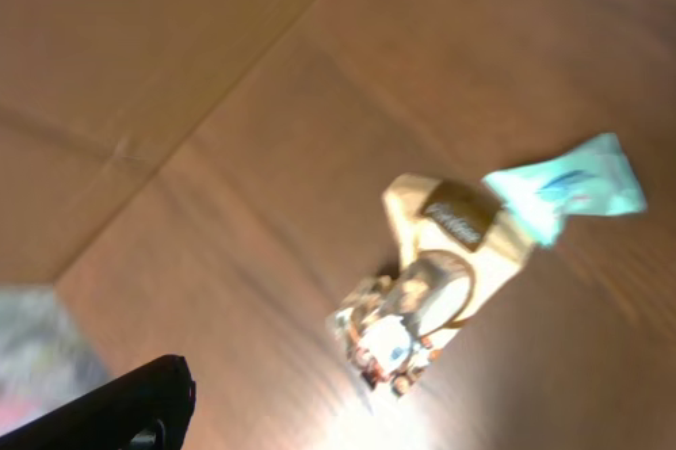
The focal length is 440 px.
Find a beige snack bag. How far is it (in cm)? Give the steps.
Pixel: (468, 246)
Edges: (344, 346), (484, 195)
Apparent span = √((484 − 344)² + (346 − 195)²) = 206 px
Real span ≈ 20.5 cm
Distance = focal length × real span ÷ apparent span = 440 × 20.5 ÷ 206 = 43.8 cm
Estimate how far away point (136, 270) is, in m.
0.531
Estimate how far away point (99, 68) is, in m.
0.407
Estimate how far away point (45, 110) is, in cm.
39.8
